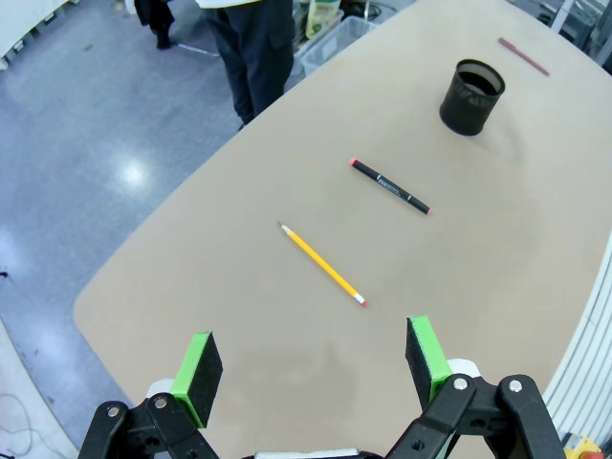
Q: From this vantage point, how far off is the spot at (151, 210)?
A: The camera is 155 cm from the spot at (151, 210).
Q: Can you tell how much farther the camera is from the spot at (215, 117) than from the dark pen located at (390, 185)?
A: By about 124 cm.
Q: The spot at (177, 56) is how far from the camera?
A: 193 cm or so.
